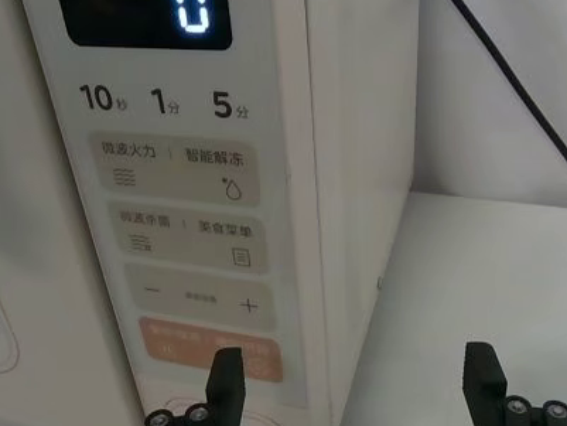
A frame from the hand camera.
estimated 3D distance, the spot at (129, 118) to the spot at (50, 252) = 7.8 centimetres
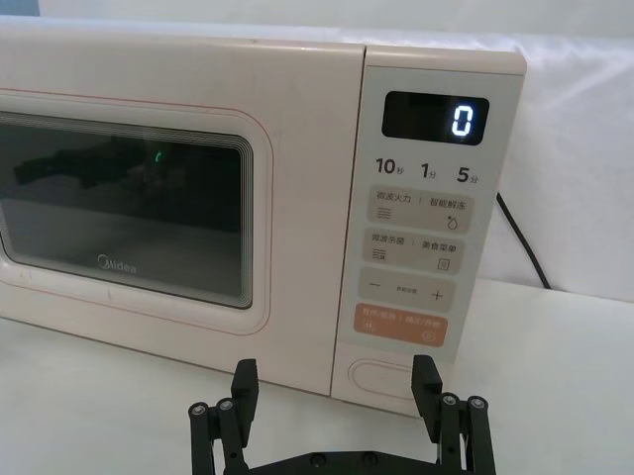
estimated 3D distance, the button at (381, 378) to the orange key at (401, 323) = 4.9 centimetres
